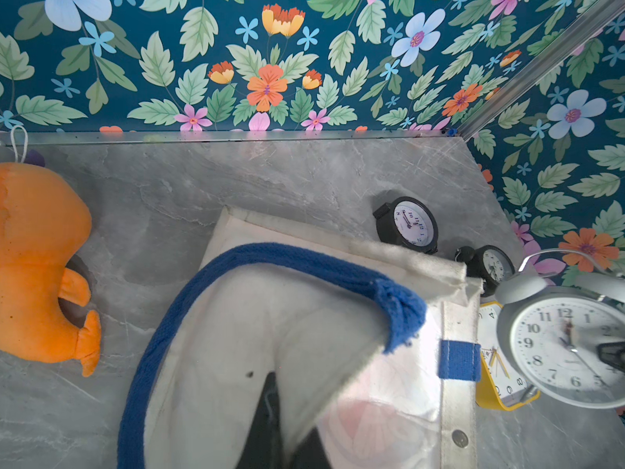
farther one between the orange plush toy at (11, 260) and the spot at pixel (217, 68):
the spot at pixel (217, 68)
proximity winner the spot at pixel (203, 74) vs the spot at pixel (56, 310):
the spot at pixel (56, 310)
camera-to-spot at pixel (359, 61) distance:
46.6 cm
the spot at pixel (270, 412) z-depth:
6.9 cm
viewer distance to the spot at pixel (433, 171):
64.2 cm
